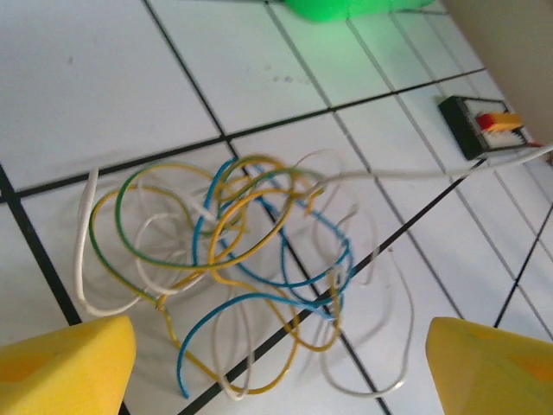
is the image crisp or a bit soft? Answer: A bit soft and grainy
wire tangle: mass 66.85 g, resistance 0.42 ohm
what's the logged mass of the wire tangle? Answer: 66.85 g
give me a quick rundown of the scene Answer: A loose tangle of blue, yellow, white and green-yellow wires sits on a white tiled surface with dark grout lines. A dark box-like item with a red and yellow piece on it is at the right, and part of something bright green shows at the top. Two yellow gripper fingertips poke in at the lower corners.
Relative to my fingertips, how far to the side is the small black box at <483, 125>? Tell me briefly. Answer: Should be 212 millimetres to the right.
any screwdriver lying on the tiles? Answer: No, none visible
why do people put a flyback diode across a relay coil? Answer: It gives the coil current a safe path when switched off, so the voltage spike doesn't damage the driver.
